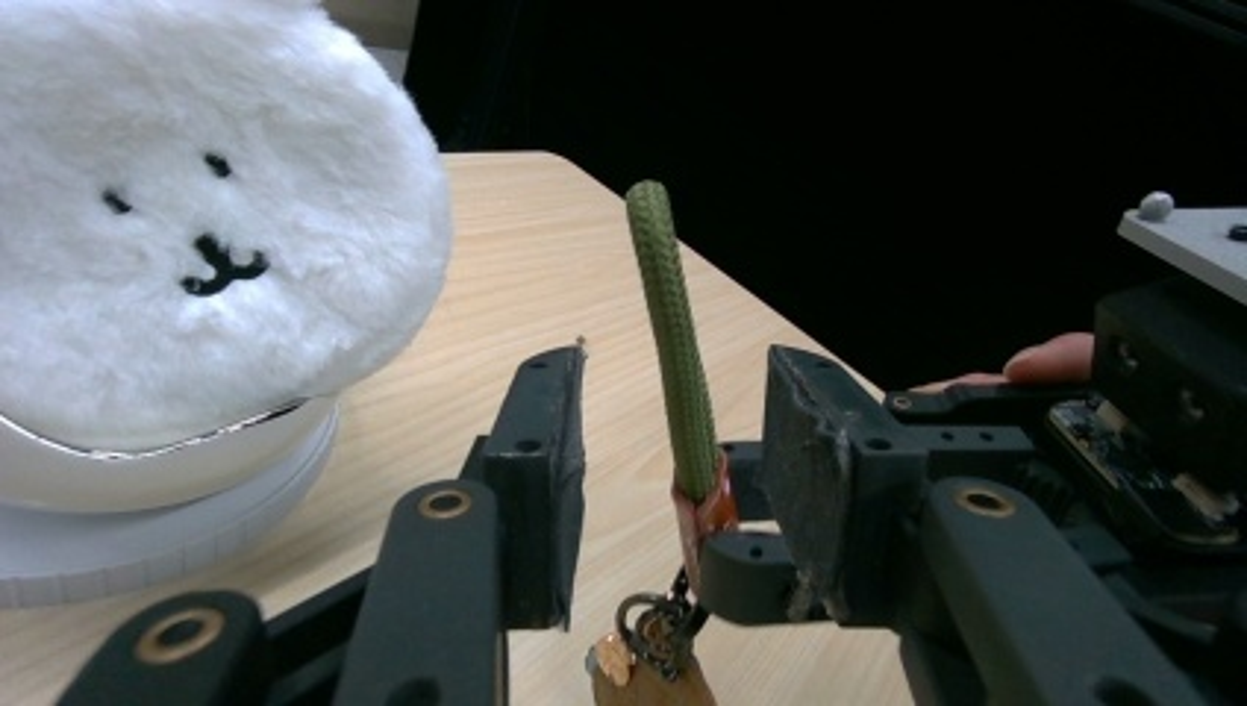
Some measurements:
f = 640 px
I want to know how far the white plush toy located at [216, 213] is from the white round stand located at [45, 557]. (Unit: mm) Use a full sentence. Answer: distance from the white plush toy located at [216, 213] to the white round stand located at [45, 557] is roughly 119 millimetres
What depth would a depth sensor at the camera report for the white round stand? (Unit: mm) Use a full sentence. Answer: The white round stand lies at roughly 193 millimetres from the camera.
